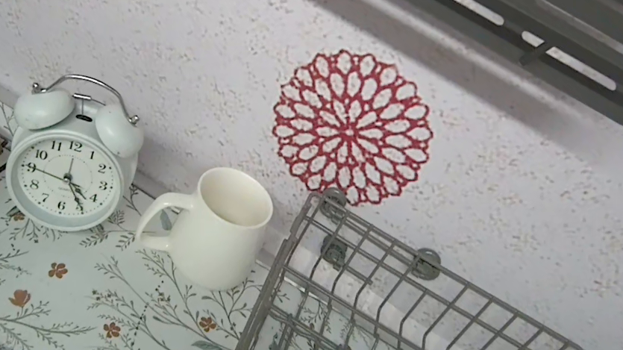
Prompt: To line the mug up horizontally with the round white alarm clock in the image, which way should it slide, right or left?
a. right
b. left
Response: b

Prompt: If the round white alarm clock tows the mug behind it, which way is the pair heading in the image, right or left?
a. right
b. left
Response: b

